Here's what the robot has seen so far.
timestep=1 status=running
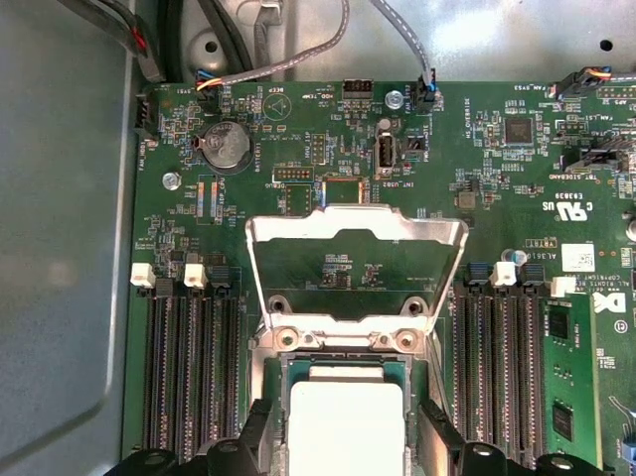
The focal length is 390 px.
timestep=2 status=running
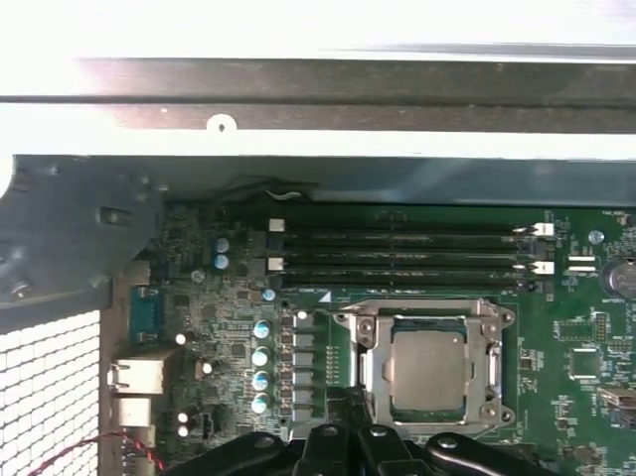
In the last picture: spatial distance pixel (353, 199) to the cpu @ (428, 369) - 0.102 metres
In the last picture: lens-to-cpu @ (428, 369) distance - 0.213 metres
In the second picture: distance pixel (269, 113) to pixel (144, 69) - 0.025 metres
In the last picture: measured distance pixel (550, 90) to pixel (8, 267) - 0.132 metres
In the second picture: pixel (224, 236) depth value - 0.224 metres
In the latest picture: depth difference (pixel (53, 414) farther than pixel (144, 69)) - 0.080 metres
